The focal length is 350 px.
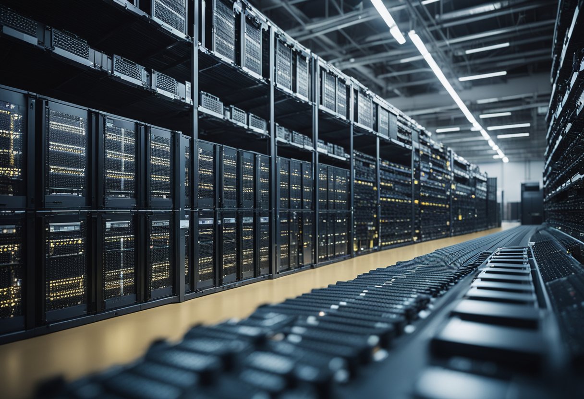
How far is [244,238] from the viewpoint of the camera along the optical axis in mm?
4273

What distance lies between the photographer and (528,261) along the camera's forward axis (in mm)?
3227

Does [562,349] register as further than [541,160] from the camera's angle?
No

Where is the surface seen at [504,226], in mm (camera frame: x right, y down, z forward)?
(13432, 1688, 22469)

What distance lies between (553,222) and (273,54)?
8766mm

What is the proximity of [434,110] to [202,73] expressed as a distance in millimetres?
11744

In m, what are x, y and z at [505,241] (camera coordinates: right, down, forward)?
(3.84, 0.76, 6.38)

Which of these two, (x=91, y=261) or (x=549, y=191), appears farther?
(x=549, y=191)

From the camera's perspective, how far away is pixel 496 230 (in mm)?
17391

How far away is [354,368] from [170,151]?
2927mm

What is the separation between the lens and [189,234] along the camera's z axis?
11.7ft

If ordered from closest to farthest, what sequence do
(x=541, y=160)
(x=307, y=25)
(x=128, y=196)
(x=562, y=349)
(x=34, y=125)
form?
(x=562, y=349), (x=34, y=125), (x=128, y=196), (x=307, y=25), (x=541, y=160)

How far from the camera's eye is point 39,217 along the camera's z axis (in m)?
2.42

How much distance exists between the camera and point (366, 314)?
5.08ft

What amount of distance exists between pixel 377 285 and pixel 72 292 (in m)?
2.18

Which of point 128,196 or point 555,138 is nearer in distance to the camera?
point 128,196

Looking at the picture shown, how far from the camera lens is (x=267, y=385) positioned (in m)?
0.84

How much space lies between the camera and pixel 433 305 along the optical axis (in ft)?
5.81

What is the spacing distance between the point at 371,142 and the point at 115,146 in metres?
6.64

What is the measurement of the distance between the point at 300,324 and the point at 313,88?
4895 millimetres

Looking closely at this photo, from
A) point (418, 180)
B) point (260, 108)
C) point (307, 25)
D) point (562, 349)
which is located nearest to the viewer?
point (562, 349)

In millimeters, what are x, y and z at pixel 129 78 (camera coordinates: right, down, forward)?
(-1420, -1058, 3107)

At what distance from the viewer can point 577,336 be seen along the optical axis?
1215 mm
